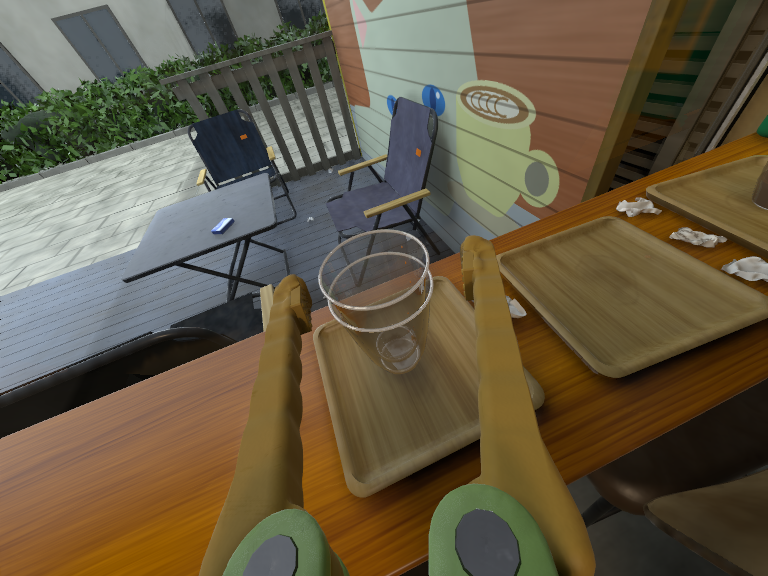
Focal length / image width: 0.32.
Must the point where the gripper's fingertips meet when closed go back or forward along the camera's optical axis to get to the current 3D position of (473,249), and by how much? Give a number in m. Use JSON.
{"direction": "back", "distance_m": 0.025}

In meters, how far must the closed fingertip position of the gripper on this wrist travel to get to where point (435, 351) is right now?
0.173

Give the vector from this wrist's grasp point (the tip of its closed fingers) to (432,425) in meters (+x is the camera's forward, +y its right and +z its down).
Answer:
(0.087, 0.047, 0.141)

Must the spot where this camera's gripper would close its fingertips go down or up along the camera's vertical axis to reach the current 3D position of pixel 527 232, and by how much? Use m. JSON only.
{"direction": "up", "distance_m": 0.079}

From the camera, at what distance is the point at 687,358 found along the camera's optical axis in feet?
0.864

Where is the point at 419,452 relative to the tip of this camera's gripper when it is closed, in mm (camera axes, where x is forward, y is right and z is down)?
(72, 33, 158)

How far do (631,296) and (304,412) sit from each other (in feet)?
1.293

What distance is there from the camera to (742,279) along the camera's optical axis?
0.308 m

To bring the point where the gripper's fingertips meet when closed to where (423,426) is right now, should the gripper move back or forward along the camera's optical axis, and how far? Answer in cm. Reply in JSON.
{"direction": "forward", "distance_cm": 8.8}

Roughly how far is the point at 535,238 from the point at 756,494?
0.398 metres

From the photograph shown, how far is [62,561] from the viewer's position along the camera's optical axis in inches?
9.83

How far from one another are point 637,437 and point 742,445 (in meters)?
0.432

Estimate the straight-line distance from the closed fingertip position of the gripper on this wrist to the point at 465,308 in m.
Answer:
0.197

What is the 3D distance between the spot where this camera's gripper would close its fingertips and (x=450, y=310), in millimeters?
199

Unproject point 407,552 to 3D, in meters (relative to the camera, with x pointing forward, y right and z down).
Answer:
(0.209, 0.018, 0.204)

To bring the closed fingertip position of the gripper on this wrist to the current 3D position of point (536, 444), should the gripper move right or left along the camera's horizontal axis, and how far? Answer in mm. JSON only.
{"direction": "right", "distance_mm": 31}

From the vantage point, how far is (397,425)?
0.267 metres

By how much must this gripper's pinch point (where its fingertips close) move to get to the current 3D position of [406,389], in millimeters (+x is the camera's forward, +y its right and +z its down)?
(116, 25, 118)

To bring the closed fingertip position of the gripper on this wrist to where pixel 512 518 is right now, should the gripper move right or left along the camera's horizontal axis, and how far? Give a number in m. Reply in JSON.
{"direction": "right", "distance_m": 0.021}

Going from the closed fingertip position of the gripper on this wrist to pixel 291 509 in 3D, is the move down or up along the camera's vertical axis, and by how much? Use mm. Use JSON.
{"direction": "down", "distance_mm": 52}
